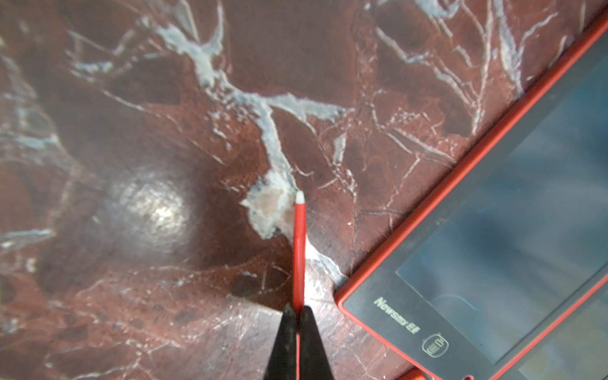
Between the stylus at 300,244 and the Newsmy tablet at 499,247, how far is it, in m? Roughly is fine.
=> roughly 0.10 m
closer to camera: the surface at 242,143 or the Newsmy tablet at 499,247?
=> That's the surface at 242,143.
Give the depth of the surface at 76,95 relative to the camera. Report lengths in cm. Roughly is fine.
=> Around 6 cm.
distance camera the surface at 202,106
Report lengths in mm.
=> The camera is 67 mm from the surface at 202,106.
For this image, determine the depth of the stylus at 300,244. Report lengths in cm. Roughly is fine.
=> Roughly 8 cm from the viewpoint.
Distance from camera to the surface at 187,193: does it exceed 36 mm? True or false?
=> true
